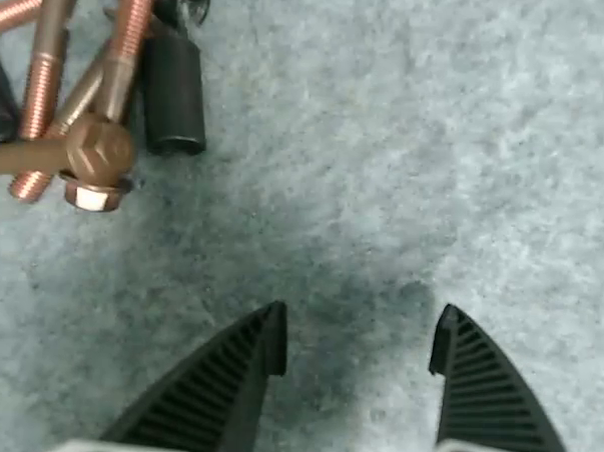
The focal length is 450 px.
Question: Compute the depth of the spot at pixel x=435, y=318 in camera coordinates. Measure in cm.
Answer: 13.3cm

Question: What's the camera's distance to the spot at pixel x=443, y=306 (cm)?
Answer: 13.2cm

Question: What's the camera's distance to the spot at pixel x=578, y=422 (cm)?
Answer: 12.4cm

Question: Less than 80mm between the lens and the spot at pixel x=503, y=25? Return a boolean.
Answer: false

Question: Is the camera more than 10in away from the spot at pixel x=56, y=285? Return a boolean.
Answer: false

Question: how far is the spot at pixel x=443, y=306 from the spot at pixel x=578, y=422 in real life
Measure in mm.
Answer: 48mm

